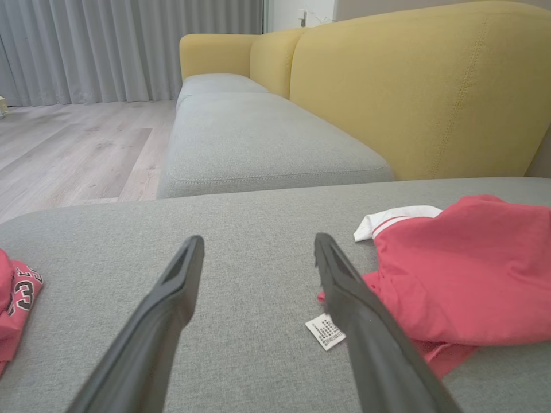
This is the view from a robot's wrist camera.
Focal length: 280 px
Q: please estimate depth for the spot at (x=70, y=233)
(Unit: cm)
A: Somewhere near 32.3cm.
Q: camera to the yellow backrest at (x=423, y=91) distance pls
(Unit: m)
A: Maybe 0.658m.
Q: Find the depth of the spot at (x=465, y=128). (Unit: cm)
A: The camera is 61.6cm from the spot at (x=465, y=128).
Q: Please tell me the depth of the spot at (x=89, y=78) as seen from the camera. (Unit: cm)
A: Estimated at 312.9cm.
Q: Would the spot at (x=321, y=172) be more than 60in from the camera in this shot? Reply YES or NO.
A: NO
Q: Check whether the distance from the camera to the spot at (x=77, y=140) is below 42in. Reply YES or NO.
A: NO
